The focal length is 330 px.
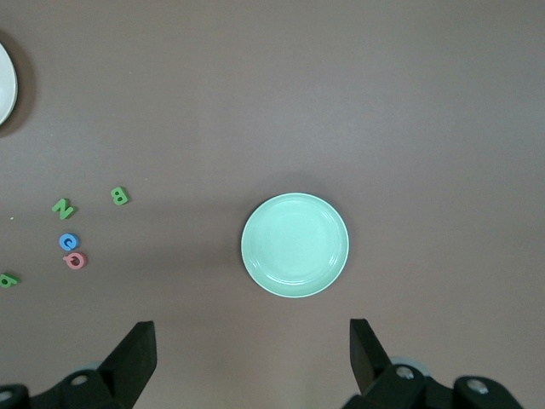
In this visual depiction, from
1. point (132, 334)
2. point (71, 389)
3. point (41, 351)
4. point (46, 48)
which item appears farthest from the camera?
point (41, 351)

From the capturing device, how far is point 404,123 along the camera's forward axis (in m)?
0.60

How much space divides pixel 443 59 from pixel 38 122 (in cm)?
73.8

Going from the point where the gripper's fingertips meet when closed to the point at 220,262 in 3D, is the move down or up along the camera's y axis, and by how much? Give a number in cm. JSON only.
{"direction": "down", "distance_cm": 4.9}

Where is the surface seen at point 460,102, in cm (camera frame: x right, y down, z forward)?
(33.8, -18.8, 59.4)

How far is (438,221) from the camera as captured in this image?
0.62m

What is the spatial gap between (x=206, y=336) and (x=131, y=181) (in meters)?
0.33

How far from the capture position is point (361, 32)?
0.58m

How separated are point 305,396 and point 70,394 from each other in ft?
2.21

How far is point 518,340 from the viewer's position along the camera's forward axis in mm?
656

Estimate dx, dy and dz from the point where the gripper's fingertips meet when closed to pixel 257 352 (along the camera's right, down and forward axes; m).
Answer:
(-0.023, 0.232, 0.490)

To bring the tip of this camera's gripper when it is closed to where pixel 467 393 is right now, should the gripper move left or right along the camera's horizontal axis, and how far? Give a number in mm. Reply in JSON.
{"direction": "right", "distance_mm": 66}

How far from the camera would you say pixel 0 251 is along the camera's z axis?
2.045 ft

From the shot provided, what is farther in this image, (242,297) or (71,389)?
(242,297)

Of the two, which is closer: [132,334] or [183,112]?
[132,334]

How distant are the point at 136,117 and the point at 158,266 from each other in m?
0.28

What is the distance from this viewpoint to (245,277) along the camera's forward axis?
0.64m

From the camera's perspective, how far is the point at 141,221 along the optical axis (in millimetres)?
619

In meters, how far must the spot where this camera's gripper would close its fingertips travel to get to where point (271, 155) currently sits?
0.47

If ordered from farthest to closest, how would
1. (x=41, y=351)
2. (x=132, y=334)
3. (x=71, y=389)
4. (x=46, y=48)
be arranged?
(x=41, y=351) → (x=46, y=48) → (x=132, y=334) → (x=71, y=389)

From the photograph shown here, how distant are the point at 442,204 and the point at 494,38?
1.006 feet

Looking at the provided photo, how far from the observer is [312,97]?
59.1 centimetres

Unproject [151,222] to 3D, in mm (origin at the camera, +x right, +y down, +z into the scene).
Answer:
(-232, 32, 619)

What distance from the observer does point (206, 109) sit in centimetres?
59.3

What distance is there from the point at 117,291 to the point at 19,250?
20.0cm

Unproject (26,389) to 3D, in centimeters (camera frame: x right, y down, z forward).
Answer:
(-7.7, 5.7, 10.1)

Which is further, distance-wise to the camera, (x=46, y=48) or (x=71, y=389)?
(x=46, y=48)
